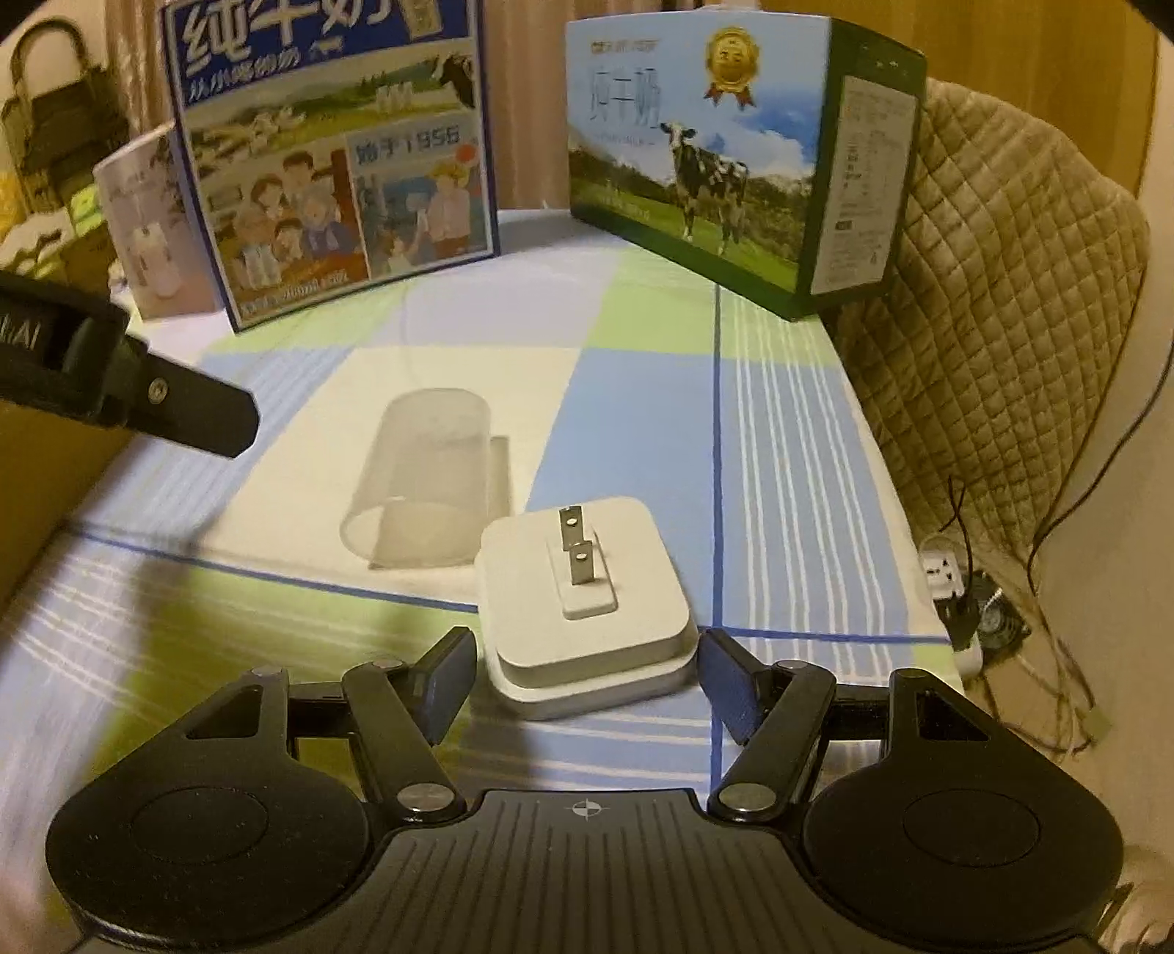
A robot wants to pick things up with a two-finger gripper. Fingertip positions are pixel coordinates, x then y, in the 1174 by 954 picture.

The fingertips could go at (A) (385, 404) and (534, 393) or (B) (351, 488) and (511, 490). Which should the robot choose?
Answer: B

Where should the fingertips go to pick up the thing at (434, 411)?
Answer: [[358, 456], [517, 463]]

